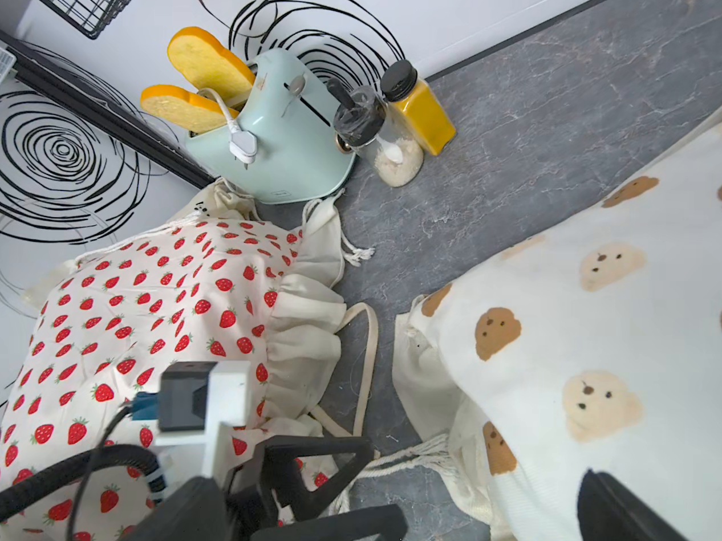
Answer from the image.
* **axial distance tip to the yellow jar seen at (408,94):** 406 mm
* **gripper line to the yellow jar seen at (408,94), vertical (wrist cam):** Up by 65 mm
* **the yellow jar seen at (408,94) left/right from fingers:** Right by 5 mm
